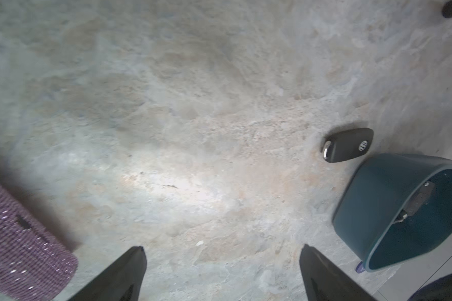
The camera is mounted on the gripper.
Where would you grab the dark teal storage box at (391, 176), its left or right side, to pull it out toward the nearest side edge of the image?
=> right
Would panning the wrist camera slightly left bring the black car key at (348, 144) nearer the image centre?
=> no
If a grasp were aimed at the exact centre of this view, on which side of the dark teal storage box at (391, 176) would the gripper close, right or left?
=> left
